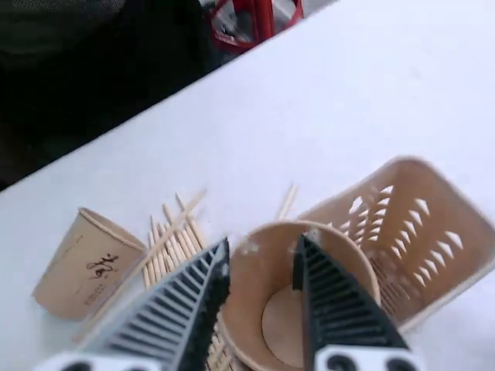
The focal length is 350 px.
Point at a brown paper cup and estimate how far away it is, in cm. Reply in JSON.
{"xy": [97, 254], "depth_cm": 30.3}
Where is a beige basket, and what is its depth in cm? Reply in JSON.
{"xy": [427, 243], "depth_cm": 24.1}
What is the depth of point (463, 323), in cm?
29.9
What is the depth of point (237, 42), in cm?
120.0
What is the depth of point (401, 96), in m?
0.370
